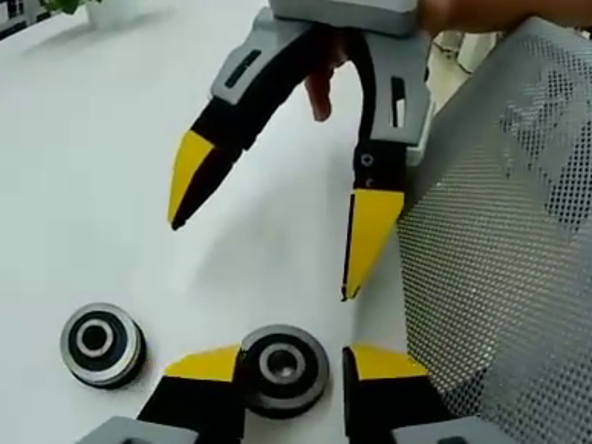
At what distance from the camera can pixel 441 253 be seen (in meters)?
0.210

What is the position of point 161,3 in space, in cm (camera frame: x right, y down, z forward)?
(-44.8, -69.5, 81.2)

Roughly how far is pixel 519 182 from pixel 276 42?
0.169 m

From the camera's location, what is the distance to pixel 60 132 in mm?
261

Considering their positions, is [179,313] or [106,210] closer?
[179,313]

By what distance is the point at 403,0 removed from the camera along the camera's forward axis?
0.357 ft

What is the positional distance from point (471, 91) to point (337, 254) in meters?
0.175

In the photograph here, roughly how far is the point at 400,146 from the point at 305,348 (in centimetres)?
9.7

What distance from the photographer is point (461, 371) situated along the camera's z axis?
0.504ft

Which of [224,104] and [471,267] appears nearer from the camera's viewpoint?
[224,104]

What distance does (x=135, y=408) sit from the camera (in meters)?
0.121

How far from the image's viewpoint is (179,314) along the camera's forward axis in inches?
6.27

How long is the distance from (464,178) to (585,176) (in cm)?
9.9

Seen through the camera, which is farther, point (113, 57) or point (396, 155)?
point (113, 57)

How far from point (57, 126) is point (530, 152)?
1.399 feet

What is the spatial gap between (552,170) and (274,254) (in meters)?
0.179

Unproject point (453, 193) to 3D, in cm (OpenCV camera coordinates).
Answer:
(11.8, -2.0, 22.3)

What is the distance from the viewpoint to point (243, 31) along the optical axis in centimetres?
55.9

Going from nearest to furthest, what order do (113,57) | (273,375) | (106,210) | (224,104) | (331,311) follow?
(273,375)
(224,104)
(331,311)
(106,210)
(113,57)

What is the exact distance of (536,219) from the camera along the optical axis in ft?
0.496

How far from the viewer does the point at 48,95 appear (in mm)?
319

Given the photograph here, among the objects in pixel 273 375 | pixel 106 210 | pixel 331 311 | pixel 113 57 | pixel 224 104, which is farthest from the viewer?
pixel 113 57

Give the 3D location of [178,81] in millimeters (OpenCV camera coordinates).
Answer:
(-147, -170, 356)
